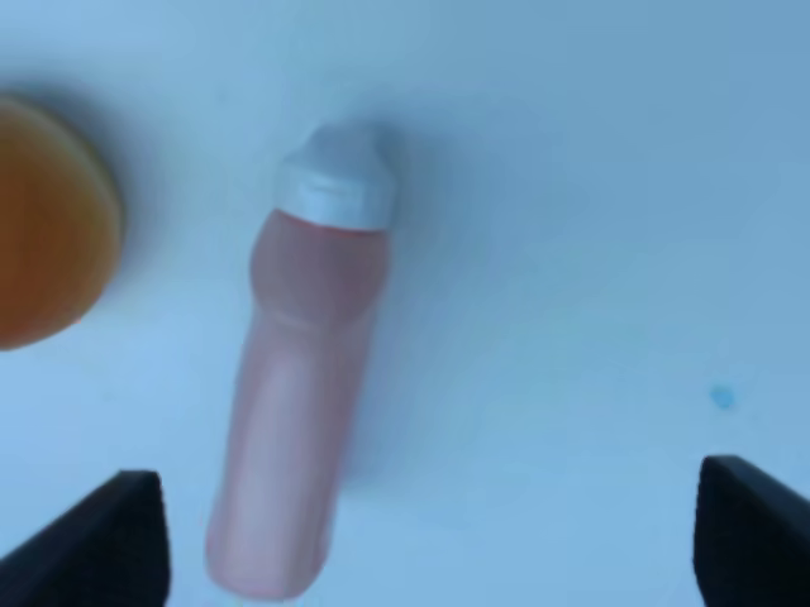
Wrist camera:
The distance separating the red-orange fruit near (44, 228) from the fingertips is 10.5 centimeters.
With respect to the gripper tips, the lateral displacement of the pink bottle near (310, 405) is 2.5 centimeters left.
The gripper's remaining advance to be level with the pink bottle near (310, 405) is 5.2 centimeters.
